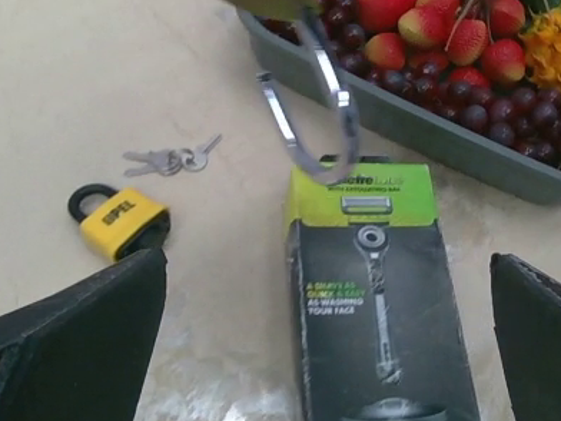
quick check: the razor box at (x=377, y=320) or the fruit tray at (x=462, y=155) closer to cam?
the razor box

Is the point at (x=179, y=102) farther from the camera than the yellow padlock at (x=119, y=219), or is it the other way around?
the point at (x=179, y=102)

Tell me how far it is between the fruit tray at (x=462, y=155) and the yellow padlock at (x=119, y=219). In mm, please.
251 millimetres

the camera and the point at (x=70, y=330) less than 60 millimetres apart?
no

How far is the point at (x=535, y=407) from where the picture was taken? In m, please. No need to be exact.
0.11 metres

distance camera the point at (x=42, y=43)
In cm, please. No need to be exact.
48 centimetres

